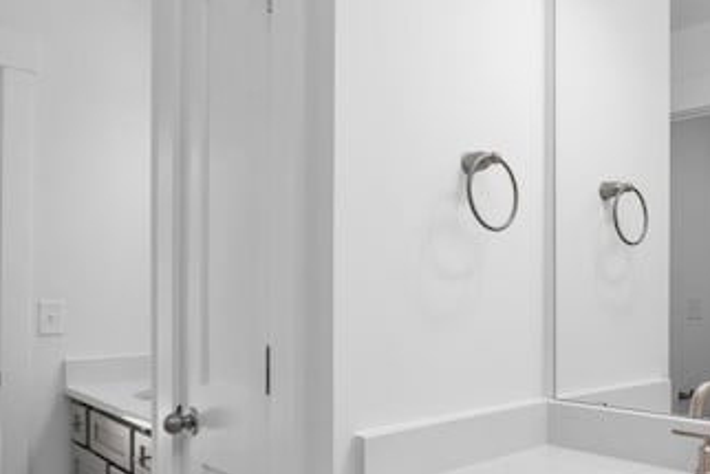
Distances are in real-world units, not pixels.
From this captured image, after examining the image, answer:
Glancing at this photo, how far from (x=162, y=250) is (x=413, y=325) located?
754mm

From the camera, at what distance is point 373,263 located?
1253 mm

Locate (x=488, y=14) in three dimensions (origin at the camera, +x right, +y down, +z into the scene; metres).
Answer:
(0.29, -0.48, 1.50)

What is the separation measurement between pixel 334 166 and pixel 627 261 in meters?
0.76

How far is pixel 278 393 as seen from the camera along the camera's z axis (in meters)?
1.29

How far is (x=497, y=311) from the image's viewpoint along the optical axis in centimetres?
146

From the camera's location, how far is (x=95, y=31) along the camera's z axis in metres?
2.92

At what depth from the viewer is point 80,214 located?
111 inches

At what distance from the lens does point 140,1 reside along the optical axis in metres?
3.04

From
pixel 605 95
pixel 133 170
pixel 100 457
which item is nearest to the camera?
pixel 605 95

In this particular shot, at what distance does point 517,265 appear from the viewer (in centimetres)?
152

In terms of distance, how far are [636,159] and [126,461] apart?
68.0 inches

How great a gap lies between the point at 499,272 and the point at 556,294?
0.19 metres

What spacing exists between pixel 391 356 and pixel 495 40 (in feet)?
2.41

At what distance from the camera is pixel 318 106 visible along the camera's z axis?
1.26m

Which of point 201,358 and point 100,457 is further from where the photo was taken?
point 100,457

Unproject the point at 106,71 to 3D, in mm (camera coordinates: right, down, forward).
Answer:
(-988, -656, 2947)

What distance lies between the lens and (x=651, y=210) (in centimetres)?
150

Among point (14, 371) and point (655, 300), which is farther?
point (14, 371)

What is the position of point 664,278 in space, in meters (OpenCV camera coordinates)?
(0.70, 0.09, 1.47)

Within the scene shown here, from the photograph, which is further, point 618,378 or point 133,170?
point 133,170

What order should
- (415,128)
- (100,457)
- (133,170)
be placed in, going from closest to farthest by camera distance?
(415,128)
(100,457)
(133,170)

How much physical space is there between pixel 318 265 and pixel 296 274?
2.1 inches
